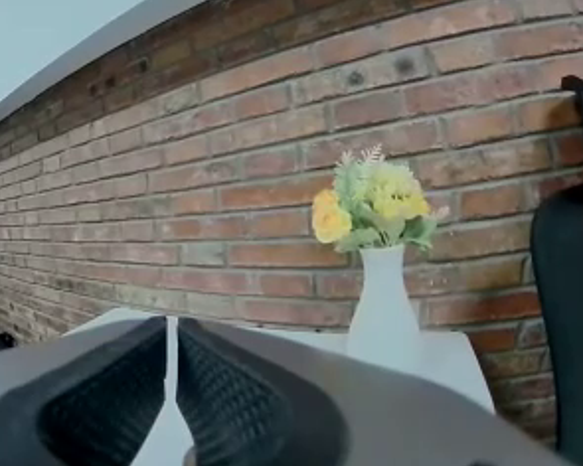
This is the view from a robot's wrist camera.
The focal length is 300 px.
point (83,364) distance from lens: 0.07 m
closer to viewer point (378,208) vs point (441,149): Point (378,208)
camera range to point (26,255): 0.87 m
depth at point (151,247): 0.68 m
point (32,235) z distance from camera: 0.83 m
sensor-to-point (342,16) distance: 0.47 m
